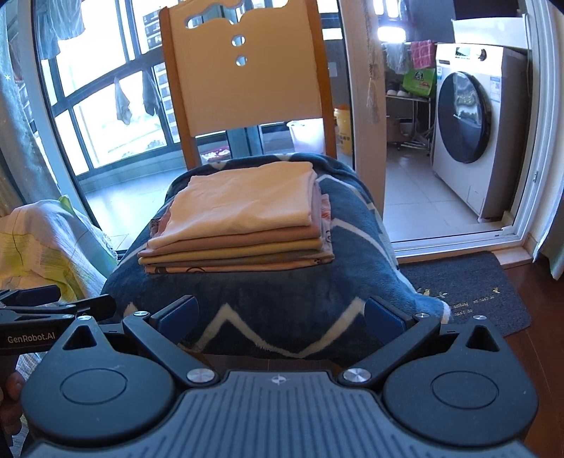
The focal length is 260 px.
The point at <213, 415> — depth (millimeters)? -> 43 mm
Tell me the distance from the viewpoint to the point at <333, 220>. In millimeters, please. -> 398 mm
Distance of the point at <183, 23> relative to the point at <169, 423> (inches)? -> 27.6 in
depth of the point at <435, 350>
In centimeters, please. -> 7.4 cm
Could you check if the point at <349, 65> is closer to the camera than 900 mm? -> Yes
